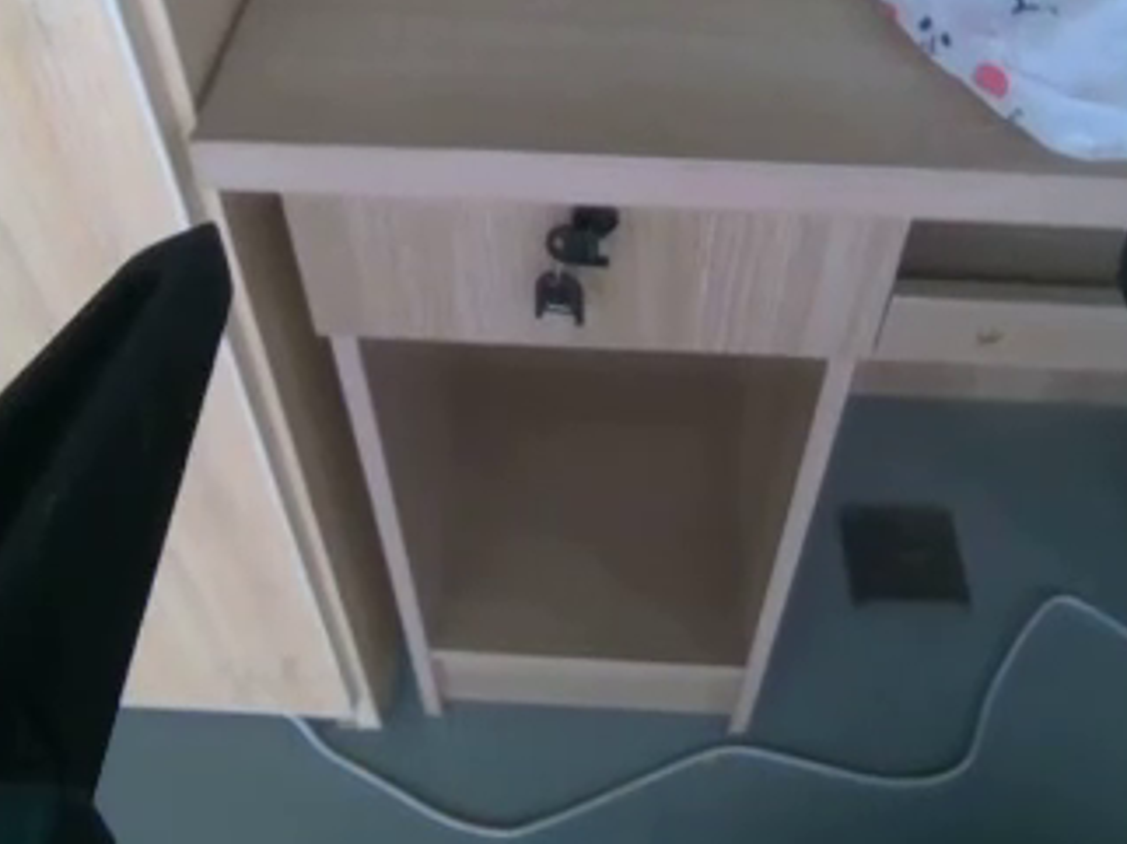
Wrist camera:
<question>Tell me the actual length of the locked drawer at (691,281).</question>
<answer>0.27 m</answer>
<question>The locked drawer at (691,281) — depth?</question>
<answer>0.53 m</answer>
